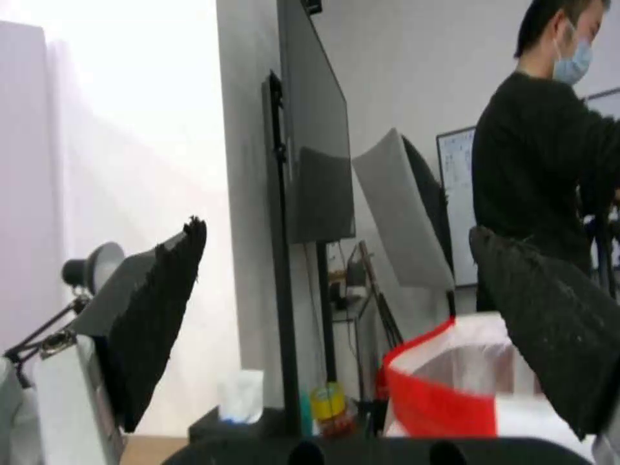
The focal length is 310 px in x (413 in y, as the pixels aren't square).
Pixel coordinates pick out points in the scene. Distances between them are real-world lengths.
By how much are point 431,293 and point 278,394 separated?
207.6 cm

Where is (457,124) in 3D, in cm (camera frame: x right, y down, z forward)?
(127.0, -69.5, 267.9)

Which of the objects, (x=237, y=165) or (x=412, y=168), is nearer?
(x=237, y=165)

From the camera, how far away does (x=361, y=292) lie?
242.3 cm

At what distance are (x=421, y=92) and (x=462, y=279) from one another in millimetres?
1274

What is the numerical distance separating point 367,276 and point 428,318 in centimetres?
68.9

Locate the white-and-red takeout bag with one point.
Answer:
[452,380]

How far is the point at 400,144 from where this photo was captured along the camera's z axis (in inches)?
61.38

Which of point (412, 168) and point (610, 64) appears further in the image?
point (610, 64)

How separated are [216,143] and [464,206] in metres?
2.173

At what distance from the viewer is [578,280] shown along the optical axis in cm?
8.7

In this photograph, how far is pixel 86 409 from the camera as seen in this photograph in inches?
2.35

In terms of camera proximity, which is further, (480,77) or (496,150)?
(480,77)

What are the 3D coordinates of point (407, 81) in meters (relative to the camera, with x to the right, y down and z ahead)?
(0.888, -1.037, 2.848)

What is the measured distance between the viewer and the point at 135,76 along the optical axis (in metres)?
1.003

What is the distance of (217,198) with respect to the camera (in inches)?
35.81

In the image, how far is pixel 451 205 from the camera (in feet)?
8.277

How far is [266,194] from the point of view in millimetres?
1102
